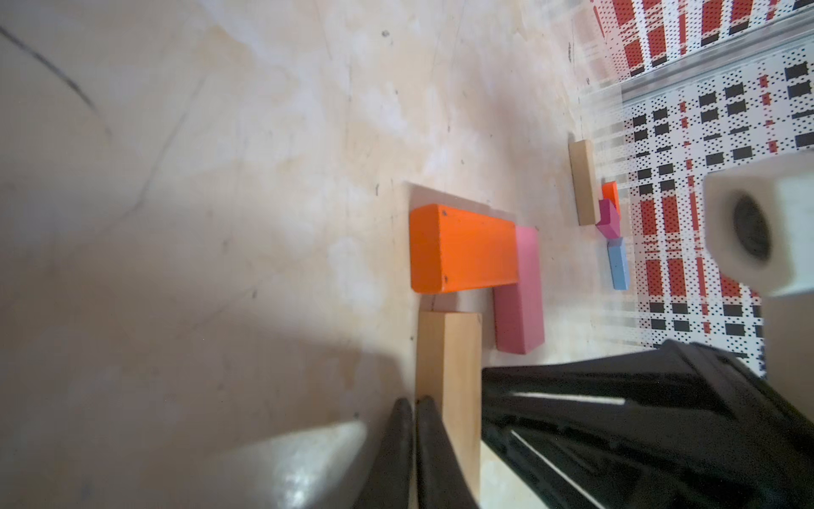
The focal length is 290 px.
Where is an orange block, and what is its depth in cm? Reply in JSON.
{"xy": [462, 244], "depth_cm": 10.7}
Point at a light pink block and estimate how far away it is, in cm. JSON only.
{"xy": [518, 299], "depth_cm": 14.1}
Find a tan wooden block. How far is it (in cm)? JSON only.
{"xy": [447, 356], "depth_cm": 9.9}
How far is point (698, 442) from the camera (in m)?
0.080
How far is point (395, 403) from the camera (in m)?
0.094
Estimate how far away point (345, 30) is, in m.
0.093
